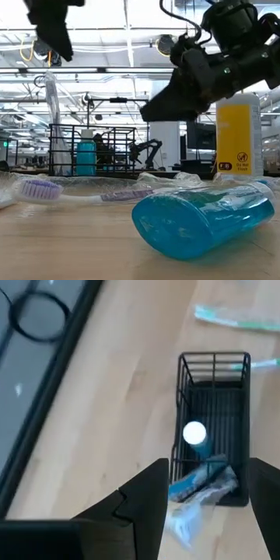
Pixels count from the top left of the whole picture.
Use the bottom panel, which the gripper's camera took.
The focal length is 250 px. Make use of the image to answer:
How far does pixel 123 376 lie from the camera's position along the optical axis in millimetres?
392

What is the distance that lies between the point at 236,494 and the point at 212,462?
49 millimetres

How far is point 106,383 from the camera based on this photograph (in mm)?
399

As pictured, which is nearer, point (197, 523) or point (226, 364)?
point (197, 523)

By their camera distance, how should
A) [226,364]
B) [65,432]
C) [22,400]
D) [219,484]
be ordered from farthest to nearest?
1. [22,400]
2. [65,432]
3. [226,364]
4. [219,484]

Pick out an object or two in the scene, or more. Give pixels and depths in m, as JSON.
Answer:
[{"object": "wrapped toothbrush", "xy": [217, 488], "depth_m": 0.289}]

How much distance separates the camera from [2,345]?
63.30 inches

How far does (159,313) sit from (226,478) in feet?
0.896

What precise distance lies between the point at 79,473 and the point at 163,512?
0.307 m

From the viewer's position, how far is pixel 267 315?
1.124 ft

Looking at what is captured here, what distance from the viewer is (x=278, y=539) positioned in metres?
0.072

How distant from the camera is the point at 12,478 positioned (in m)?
0.397

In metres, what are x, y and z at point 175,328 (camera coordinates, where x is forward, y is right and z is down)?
(0.384, 0.055, -0.140)

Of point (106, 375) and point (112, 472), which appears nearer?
point (112, 472)

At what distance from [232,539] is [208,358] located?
24.8 centimetres

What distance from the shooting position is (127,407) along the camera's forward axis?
1.245ft

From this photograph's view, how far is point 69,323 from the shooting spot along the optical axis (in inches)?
16.60

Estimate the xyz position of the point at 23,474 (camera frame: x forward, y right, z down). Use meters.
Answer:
(0.408, -0.172, 0.082)
